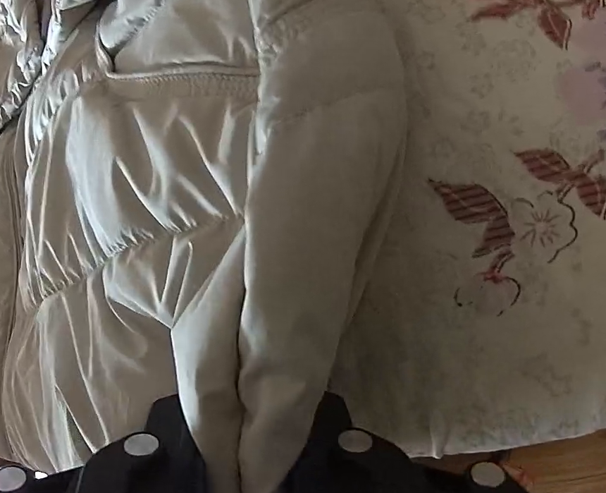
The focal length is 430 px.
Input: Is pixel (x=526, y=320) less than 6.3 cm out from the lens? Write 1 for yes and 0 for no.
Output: 0
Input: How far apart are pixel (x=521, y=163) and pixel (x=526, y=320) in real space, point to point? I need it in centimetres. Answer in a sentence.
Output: The vector from pixel (x=521, y=163) to pixel (x=526, y=320) has a length of 4 cm.
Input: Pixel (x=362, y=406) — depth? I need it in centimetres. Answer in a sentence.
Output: The camera is separated from pixel (x=362, y=406) by 12 cm.
